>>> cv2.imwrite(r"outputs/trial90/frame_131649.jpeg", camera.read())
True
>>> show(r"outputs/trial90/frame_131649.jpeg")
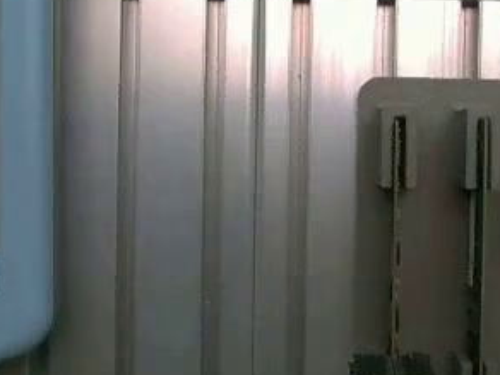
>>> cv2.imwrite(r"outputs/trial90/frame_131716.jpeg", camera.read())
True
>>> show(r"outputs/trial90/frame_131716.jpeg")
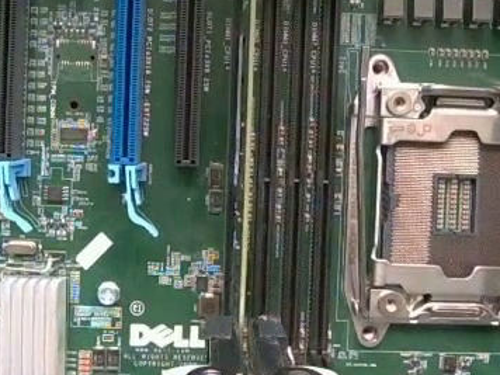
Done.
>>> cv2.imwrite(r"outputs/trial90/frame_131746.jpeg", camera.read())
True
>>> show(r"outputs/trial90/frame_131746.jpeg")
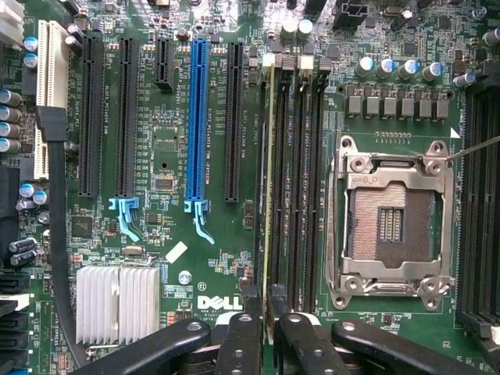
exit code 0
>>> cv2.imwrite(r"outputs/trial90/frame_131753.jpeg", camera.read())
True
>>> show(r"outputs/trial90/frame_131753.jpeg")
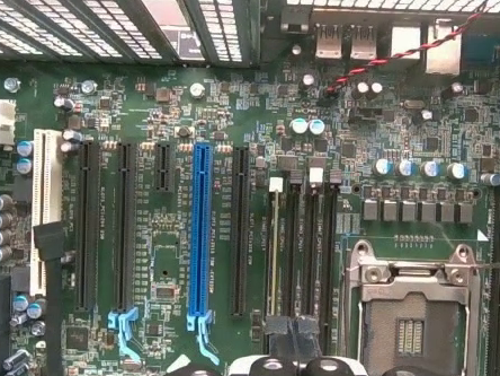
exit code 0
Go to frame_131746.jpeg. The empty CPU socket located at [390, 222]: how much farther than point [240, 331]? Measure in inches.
3.3 inches
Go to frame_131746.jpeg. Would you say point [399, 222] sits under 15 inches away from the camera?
yes
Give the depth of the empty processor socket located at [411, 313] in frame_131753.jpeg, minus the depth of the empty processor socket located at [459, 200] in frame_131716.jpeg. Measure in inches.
1.5 inches
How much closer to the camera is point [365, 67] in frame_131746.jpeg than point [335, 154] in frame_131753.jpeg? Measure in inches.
2.6 inches
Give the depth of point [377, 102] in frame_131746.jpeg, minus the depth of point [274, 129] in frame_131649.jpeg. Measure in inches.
-5.4 inches
